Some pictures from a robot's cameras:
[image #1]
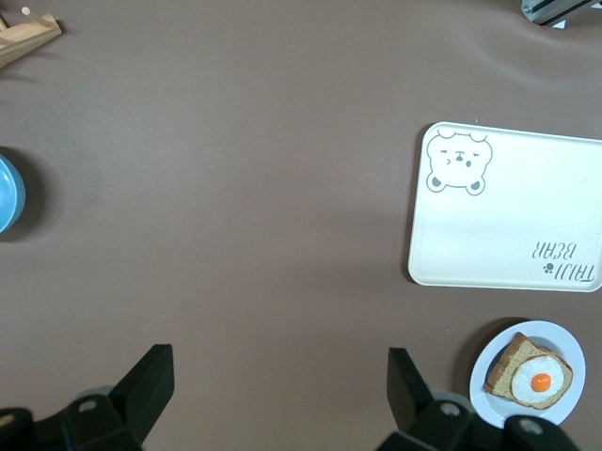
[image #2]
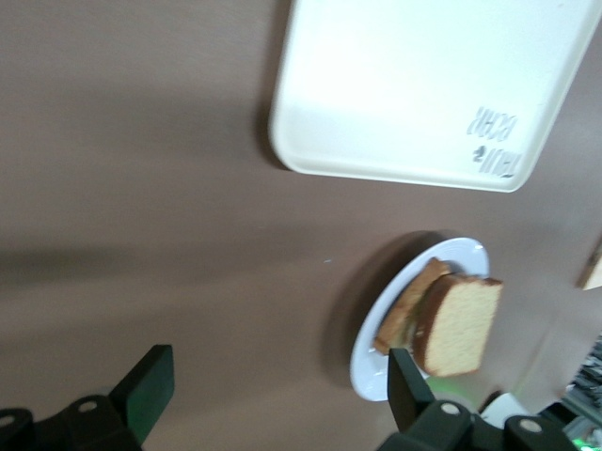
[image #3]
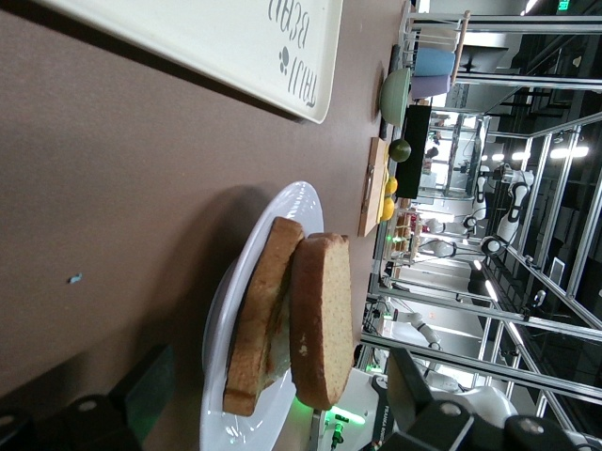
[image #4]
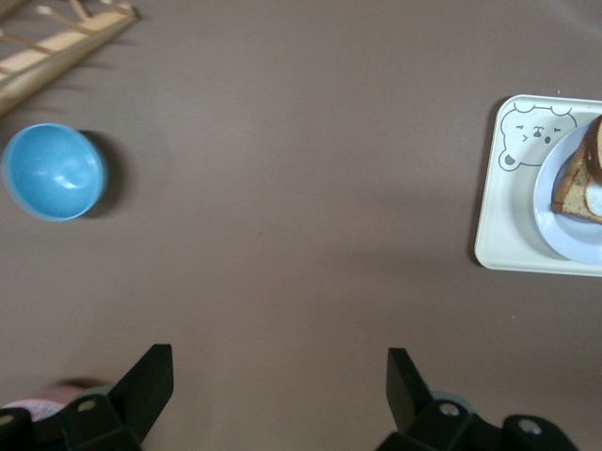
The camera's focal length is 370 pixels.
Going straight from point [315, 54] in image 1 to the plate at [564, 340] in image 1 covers 63.5 centimetres.
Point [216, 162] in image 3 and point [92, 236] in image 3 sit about 9.0 centimetres from each other.
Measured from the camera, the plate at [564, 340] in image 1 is 62.6 centimetres away.
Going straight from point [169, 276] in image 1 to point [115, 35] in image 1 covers 35.5 centimetres.
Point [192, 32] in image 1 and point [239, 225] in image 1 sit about 28.7 centimetres from each other.
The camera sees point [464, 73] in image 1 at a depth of 57.9 centimetres.
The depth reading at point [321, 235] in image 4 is 57.8 centimetres.
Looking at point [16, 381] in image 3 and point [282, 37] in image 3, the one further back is point [282, 37] in image 3.
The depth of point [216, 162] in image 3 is 20.9 centimetres.
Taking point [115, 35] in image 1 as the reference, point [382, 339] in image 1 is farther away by 11.0 centimetres.
